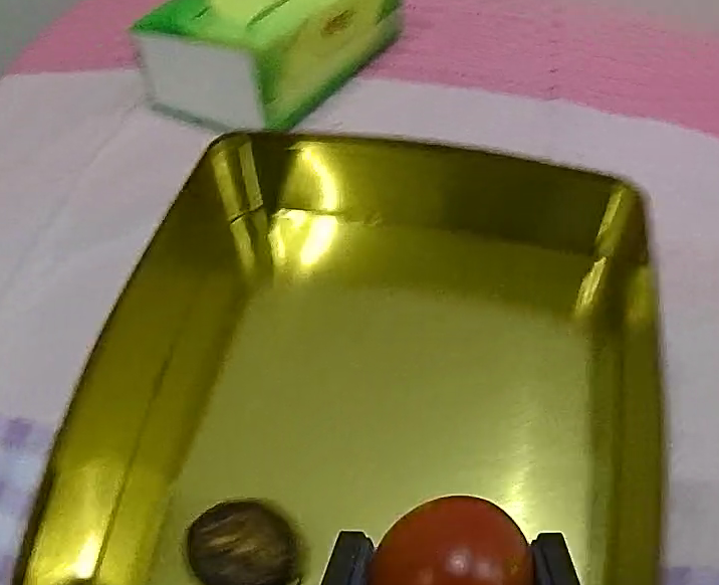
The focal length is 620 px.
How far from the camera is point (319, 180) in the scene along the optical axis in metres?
0.264

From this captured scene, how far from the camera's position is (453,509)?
10.5 centimetres

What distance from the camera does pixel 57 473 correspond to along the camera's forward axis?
0.552ft

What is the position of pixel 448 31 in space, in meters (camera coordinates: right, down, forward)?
(0.054, -0.177, 0.391)

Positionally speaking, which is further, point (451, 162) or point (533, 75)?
point (533, 75)

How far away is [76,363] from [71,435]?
0.076 metres

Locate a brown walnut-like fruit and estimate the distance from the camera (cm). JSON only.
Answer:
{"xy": [241, 550], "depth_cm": 17.2}

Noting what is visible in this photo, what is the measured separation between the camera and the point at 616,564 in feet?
0.578

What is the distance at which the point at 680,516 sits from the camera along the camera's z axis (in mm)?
186

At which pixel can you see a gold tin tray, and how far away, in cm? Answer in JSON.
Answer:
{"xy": [417, 334], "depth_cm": 23.9}

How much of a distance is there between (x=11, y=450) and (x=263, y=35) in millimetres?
216

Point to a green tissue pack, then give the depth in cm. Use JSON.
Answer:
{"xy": [271, 31], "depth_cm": 28.4}

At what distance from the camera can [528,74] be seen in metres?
0.353

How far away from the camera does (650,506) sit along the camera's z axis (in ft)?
0.500

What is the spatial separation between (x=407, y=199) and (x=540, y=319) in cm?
7.5

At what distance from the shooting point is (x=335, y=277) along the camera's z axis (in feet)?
0.849

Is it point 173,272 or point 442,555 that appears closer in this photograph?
point 442,555

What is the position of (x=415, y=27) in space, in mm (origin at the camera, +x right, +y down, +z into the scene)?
(32, -181, 396)

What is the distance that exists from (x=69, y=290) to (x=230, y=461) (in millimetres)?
124

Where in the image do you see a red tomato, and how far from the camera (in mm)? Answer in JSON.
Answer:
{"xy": [451, 575], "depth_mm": 96}

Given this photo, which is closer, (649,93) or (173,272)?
(173,272)
